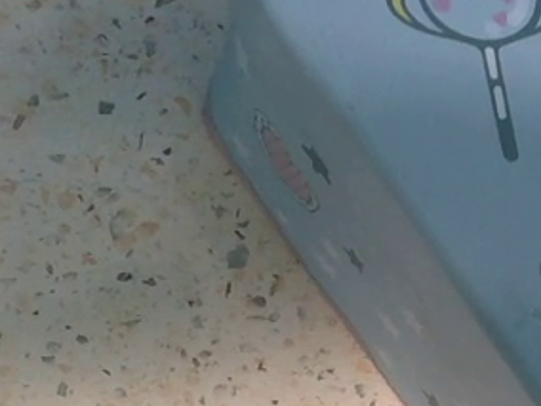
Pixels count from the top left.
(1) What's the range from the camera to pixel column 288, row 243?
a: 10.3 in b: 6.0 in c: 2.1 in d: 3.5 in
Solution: b
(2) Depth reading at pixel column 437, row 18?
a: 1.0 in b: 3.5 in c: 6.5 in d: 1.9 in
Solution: b
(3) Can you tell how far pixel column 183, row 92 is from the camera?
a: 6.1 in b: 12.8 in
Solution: a
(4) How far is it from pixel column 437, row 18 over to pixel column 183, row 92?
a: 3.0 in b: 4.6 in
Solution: a
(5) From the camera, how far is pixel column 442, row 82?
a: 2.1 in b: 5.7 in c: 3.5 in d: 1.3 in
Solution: c
